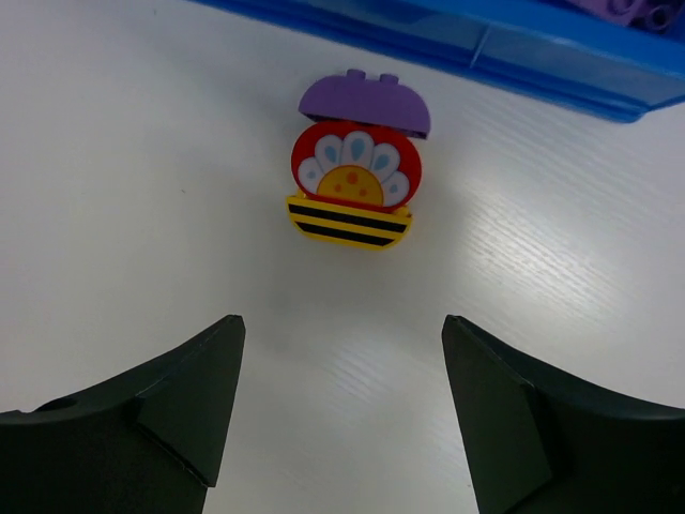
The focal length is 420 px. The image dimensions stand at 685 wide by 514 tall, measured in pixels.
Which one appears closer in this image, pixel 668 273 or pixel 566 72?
pixel 566 72

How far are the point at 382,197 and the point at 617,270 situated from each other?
131mm

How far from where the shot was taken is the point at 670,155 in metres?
0.207

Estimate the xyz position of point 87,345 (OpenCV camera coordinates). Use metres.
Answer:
(-0.175, 0.055, 0.278)

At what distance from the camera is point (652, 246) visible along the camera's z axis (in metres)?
0.215

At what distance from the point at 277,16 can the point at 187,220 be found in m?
0.123

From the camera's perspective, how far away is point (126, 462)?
7.0 centimetres

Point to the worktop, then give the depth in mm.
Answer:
(128, 193), 255 mm

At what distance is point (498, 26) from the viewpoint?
135mm

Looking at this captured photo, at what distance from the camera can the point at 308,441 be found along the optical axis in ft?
0.868

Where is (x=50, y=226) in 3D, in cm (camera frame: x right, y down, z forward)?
(-19.2, -2.3, 26.7)

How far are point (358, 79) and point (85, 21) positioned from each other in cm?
17.3

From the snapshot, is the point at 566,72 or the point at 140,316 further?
the point at 140,316

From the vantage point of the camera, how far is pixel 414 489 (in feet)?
0.850

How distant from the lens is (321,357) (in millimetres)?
253

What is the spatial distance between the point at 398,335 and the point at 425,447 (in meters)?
0.072

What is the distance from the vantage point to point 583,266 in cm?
22.2

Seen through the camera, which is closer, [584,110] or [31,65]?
[584,110]
